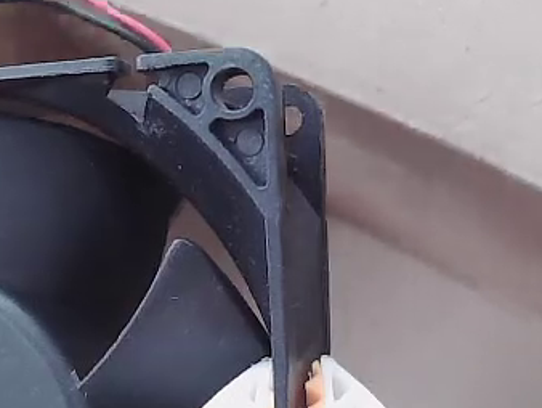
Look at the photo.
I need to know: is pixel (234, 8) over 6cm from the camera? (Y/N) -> Y.
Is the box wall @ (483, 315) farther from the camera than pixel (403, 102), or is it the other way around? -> The box wall @ (483, 315).
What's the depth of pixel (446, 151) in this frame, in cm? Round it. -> 14cm.
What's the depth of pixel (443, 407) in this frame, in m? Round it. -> 0.21m.
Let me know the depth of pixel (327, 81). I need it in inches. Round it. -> 6in.
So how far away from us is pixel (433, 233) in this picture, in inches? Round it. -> 8in.
